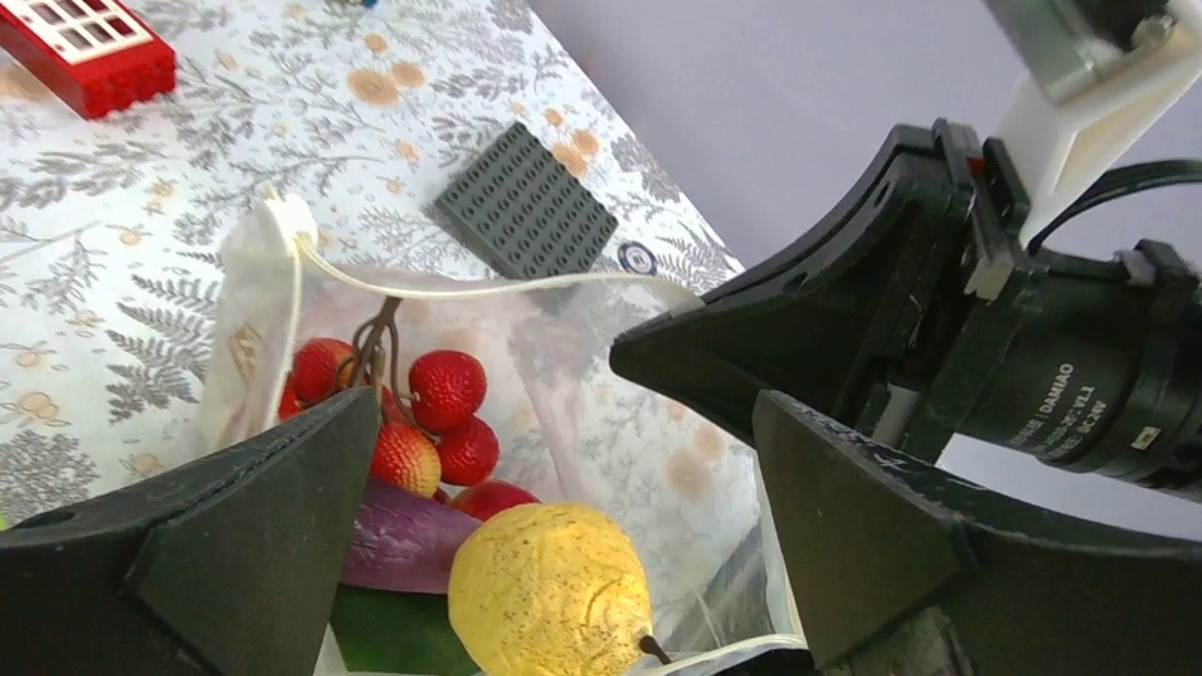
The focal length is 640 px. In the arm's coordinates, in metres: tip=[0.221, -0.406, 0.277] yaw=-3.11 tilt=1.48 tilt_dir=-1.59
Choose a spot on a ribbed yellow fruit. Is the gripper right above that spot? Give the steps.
Ribbed yellow fruit: at (548, 597)
Going straight down, the gripper lands at: (391, 551)
Offset right in the image ≈ 0.040 m
Offset up in the image ≈ -0.024 m
Image right, in the arm's axes = (cos(yaw), sin(yaw)) = (cos(-3.11), sin(-3.11)) = (-1.000, -0.032)
Image up, in the arm's axes = (-sin(yaw), cos(yaw)) = (0.032, -1.000)
Move = offset right × image right + offset up × image up = 0.040 × (-1.000, -0.032) + (-0.024) × (0.032, -1.000) = (-0.041, 0.023) m
New position = tip + move = (0.221, -0.406) + (-0.041, 0.023) = (0.180, -0.383) m
Distance to move = √((-0.041)² + 0.023²) = 0.047 m
Lined up (within 0.02 m)? 0.047 ≥ 0.02, so no
